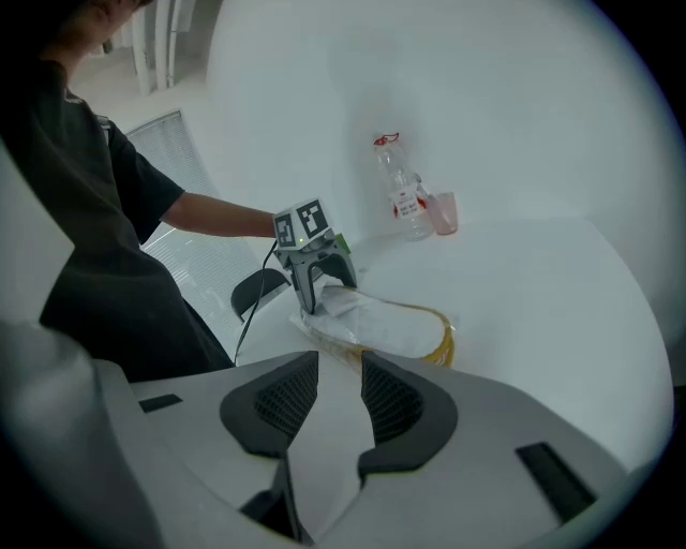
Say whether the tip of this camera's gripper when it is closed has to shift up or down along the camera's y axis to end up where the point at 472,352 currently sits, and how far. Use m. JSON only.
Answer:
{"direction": "down", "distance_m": 0.032}

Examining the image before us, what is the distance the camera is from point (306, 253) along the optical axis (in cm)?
27.6

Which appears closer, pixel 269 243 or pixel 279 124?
pixel 279 124

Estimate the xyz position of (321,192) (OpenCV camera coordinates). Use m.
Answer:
(-0.086, -0.324, 0.624)

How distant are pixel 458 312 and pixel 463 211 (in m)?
0.326

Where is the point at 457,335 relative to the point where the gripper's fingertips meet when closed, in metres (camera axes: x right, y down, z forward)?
(0.141, 0.021, 0.052)

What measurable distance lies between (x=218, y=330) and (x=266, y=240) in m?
0.841

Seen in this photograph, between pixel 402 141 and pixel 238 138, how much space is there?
0.898 metres

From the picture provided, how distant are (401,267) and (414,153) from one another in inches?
12.06

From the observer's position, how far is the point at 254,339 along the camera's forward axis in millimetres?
373

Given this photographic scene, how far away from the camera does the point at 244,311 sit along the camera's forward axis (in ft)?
3.414

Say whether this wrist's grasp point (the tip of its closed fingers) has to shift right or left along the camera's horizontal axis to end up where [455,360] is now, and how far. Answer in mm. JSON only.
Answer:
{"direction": "right", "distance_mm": 124}

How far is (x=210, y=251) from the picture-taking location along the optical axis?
1.029 meters

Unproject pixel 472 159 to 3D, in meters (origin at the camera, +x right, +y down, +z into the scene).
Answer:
(0.305, -0.263, 0.272)

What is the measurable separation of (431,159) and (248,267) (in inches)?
52.77

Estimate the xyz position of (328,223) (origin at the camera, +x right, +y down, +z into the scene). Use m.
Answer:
(-0.024, -0.085, 0.280)

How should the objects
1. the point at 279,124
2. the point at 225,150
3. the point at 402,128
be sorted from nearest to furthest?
the point at 402,128 → the point at 279,124 → the point at 225,150

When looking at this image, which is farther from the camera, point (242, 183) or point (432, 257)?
point (242, 183)

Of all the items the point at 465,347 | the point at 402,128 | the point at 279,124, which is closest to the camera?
the point at 465,347

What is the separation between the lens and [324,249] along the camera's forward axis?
303 mm

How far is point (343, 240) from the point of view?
60.4 centimetres

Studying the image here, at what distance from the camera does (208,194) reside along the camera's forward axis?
96.6 cm

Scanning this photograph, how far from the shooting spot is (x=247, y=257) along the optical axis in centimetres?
119.4

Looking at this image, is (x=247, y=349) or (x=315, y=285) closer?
(x=247, y=349)

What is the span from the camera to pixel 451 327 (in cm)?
17.0

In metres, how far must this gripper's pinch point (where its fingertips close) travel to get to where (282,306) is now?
0.418

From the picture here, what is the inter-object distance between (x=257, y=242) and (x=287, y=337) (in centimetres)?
103.5
